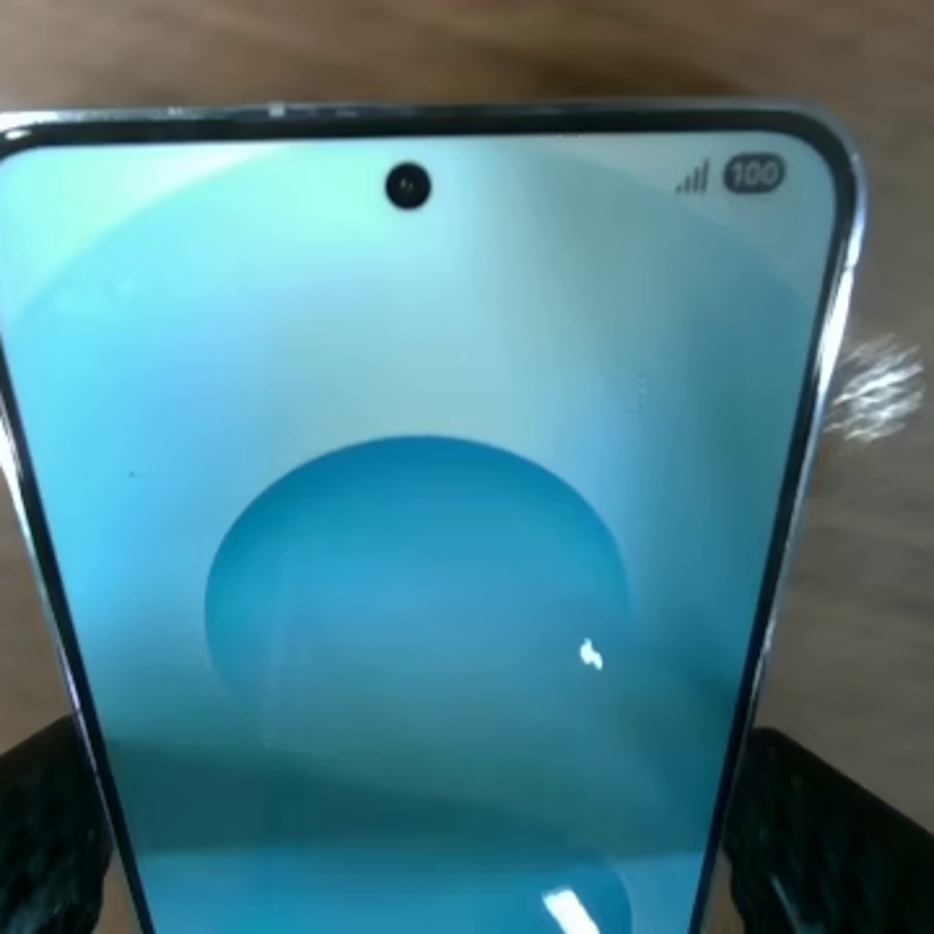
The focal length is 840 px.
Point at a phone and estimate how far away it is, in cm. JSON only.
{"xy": [408, 348], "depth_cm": 6.5}
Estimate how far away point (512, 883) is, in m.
0.088
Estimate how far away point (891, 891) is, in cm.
6.7
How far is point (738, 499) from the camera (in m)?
0.073
